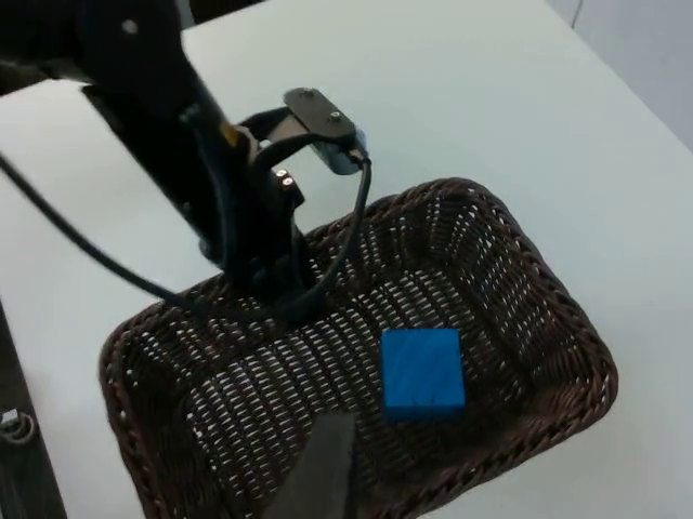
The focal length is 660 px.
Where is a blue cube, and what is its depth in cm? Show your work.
Location: (422, 373)
Edges: (381, 375), (462, 372)
Span in the image = √((462 - 381)² + (375 - 372)²) = 81 px
Real span ≈ 5.5 cm
Distance from the camera = focal length × real span / span in the image = 660 × 5.5 / 81 = 44.8 cm
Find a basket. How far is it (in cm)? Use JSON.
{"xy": [590, 362], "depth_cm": 44.1}
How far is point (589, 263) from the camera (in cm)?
65.2
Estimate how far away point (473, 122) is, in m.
0.73
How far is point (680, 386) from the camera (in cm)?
59.4
